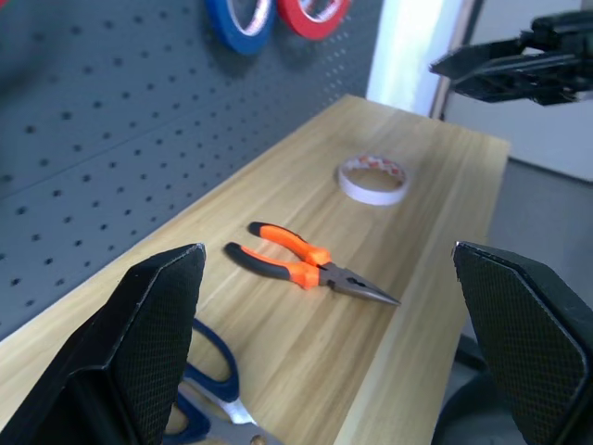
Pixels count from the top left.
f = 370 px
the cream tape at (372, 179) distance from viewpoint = 47.7 cm
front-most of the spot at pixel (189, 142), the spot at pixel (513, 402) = the spot at pixel (513, 402)
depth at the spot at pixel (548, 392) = 6.5 cm
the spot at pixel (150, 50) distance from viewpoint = 27.7 cm
